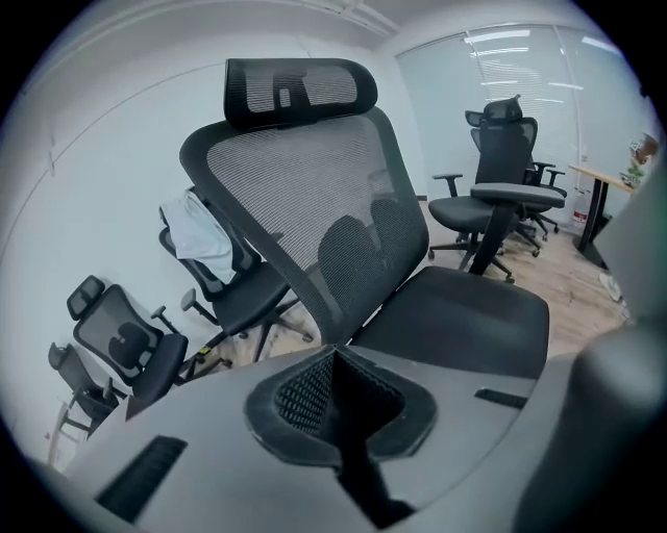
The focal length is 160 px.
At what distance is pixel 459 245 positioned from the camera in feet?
3.377

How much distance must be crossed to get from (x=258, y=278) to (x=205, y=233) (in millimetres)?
464

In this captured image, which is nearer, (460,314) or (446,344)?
(446,344)

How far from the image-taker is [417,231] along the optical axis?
42.7 cm

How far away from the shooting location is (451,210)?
822 millimetres

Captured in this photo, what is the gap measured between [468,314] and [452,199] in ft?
3.348

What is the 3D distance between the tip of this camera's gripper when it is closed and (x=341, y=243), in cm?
23.5

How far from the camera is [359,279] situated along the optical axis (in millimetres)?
345

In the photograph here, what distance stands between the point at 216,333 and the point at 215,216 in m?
1.081

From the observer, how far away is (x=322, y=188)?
29.5 centimetres

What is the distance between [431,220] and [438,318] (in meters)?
1.671

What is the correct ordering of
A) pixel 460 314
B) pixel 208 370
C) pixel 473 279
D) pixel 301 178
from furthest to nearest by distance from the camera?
pixel 208 370, pixel 473 279, pixel 460 314, pixel 301 178

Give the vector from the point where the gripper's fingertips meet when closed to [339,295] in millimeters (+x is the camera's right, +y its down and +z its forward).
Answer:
(8, 2, 207)

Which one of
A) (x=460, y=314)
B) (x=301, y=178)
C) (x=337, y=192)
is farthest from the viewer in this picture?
(x=460, y=314)

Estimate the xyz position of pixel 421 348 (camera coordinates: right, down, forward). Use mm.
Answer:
(221, 197, 331)

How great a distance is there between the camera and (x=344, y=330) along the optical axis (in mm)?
337

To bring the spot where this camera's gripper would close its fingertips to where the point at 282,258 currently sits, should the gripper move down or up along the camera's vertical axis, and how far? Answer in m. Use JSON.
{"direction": "up", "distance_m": 0.070}

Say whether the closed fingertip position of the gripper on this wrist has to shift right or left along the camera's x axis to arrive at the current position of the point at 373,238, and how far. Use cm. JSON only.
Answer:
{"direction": "right", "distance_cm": 9.1}

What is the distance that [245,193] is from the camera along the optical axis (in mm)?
231

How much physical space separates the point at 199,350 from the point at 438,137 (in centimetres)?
372.7

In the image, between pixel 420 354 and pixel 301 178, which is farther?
pixel 420 354

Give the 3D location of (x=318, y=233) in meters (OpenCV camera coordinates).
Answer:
(-0.025, -0.066, 0.295)

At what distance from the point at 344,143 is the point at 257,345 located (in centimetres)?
119.0

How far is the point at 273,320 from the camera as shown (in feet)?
3.484

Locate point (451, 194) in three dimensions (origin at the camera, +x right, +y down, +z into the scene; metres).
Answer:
(0.919, -0.569, 0.966)

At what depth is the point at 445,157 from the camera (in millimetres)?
1596

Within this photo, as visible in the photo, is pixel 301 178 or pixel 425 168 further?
pixel 425 168
